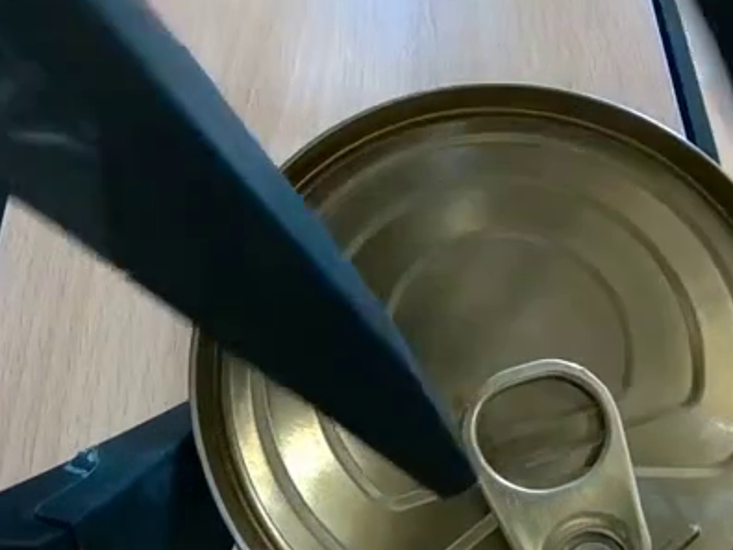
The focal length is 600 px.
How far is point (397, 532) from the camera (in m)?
0.075
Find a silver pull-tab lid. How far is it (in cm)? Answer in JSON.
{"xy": [572, 525], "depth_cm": 7.3}
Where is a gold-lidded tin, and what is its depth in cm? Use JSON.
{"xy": [548, 234], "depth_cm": 8.4}
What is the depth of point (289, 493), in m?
0.075
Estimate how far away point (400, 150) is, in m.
0.086
